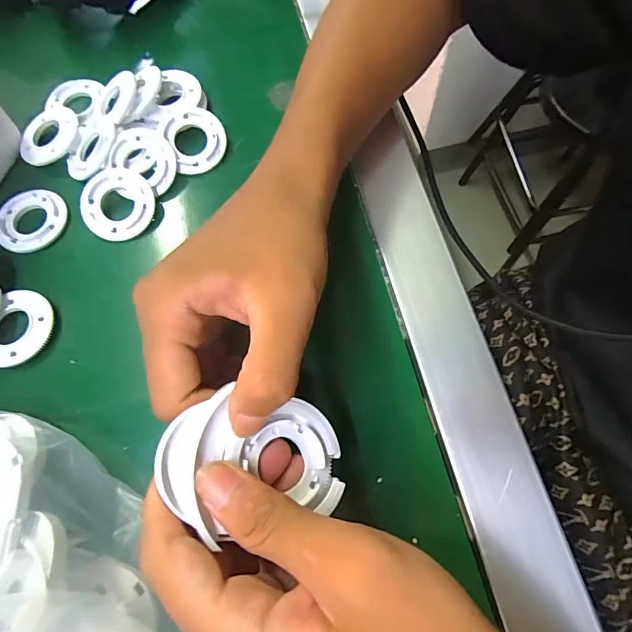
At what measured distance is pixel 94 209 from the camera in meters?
0.249

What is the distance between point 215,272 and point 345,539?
0.099 meters

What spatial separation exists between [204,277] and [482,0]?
0.243 m

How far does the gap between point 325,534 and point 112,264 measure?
7.78 inches

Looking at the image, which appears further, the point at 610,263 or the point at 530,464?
the point at 610,263

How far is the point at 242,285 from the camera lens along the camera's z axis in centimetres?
15.5

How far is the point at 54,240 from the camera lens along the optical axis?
25.0 cm

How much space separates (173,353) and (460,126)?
4.208 feet

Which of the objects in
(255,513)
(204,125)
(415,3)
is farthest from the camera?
(204,125)

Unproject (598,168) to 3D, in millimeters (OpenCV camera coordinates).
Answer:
(567, -296, 838)

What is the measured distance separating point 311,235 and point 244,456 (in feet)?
0.297

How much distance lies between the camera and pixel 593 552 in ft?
1.097

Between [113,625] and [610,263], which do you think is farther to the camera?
[610,263]

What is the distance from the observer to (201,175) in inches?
10.45

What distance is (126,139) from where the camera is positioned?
0.837 ft

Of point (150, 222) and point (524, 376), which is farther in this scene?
point (524, 376)

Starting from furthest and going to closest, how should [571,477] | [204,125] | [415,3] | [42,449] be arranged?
[571,477] → [204,125] → [415,3] → [42,449]

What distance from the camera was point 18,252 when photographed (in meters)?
0.244

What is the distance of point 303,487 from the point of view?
16.8 cm

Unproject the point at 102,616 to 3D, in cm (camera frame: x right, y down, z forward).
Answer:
(-7.6, 10.7, 14.8)

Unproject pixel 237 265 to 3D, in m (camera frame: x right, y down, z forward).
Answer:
(-0.029, -0.019, 0.156)

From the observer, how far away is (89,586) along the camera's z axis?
174 mm

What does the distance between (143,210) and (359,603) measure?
0.227 meters
